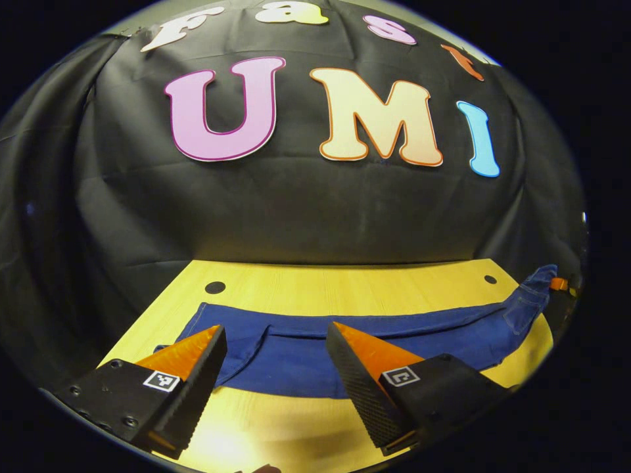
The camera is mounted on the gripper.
Q1. what depth is the spot at (338, 249) at
A1. 567 millimeters

Q2. How far is the spot at (302, 144) from the spot at (338, 249)?
A2. 319 millimeters

Q3. Work out how far the spot at (250, 218) is from the spot at (177, 362).
A3. 455 millimeters

Q4. how far apart the spot at (271, 152) and the spot at (386, 337)
A4. 480 millimeters

Q5. How far does the spot at (302, 144) lie from the point of view of this shot?
A5. 418 millimeters

Q6. What depth does the camera see the spot at (250, 218) at?
A6. 500 millimeters

Q7. Depth reading at the spot at (386, 337)?
A7. 326 millimeters

